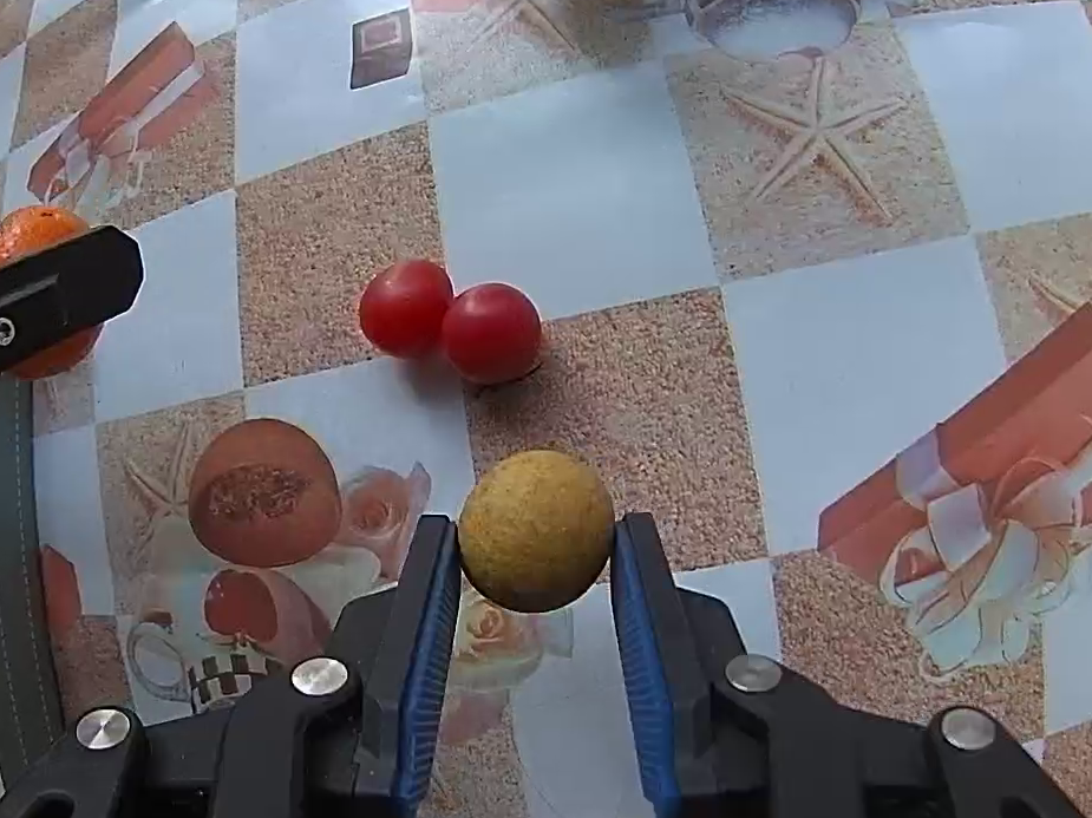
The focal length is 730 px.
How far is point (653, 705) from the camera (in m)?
0.078
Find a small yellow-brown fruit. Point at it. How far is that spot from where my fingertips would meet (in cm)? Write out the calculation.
Where the fingertips would meet: at (536, 556), depth: about 12.9 cm
Small yellow-brown fruit: at (536, 545), depth: about 11.1 cm
Forward = object depth - fingertip depth = 11.1 - 12.9 = -1.8 cm
Right of the fingertips: about 0.0 cm
Down from the fingertips: about -0.7 cm
Total distance = sqrt(forward^2 + right^2 + down^2) = sqrt((-1.8)^2 + 0.0^2 + (-0.7)^2) = 1.9 cm
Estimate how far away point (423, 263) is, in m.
0.171
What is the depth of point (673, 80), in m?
0.175
